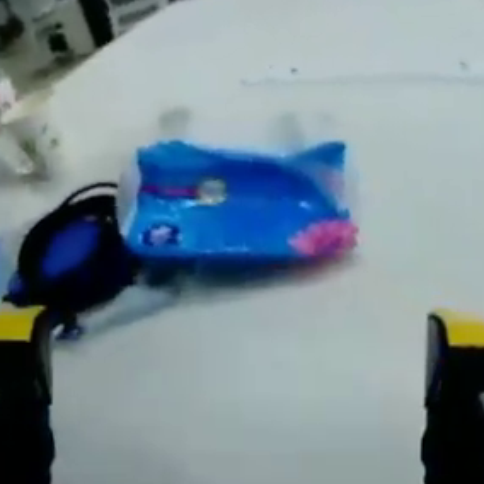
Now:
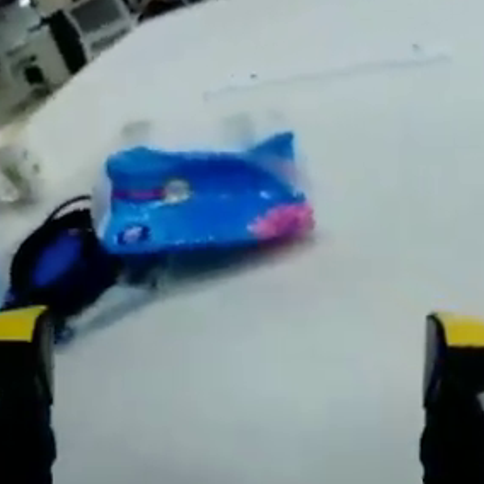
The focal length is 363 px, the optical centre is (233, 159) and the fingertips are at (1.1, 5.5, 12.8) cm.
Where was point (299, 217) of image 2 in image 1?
[342, 236]
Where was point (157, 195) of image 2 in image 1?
[191, 194]
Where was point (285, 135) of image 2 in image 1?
[335, 145]
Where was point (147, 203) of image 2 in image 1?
[178, 201]
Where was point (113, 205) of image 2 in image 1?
[140, 199]
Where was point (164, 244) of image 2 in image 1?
[194, 251]
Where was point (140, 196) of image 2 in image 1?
[172, 193]
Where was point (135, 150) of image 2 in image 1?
[171, 144]
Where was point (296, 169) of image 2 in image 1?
[344, 183]
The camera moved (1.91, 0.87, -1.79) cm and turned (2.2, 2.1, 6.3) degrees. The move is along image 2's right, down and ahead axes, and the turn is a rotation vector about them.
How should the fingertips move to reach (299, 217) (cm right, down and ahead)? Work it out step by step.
In image 1: (342, 236)
Lens distortion: too large to triangulate
Estimated depth ≈ 21.0 cm
Right of the camera = (x - centre x) * depth / focal length = (299 - 233) * 21.0 / 363 = 3.8 cm
Down from the camera = (y - centre y) * depth / focal length = (217 - 159) * 21.0 / 363 = 3.4 cm
Offset = (right, down, depth) - fingertips = (3.8, 3.4, 21.0) - (1.1, 5.5, 12.8) = (2.7, -2.1, 8.2) cm
Between the fingers? no
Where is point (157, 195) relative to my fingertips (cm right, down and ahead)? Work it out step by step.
In image 1: (191, 194)
Lens distortion: small
Corrected for the turn = (191, 194) rotated by (-2.2, -2.1, -6.3) degrees = (182, 213)
Shift in x = 182 - 157 = 25 px
Pixels from centre = 182 - 233 = -51 px
Depth = (focal length * move right - pixels from centre * move ahead) / shift = (363 * 1.91 - (-51) * (-1.79)) / 25 = (693.33 - 91.29) / 25 = 602.04 / 25 = 24.1 cm
Right of the camera ≈ -5.2 cm
Down from the camera ≈ 2.4 cm
Offset = (right, down, depth) - fingertips = (-5.2, 2.4, 24.1) - (1.1, 5.5, 12.8) = (-6.3, -3.1, 11.3) cm
Between the fingers? no
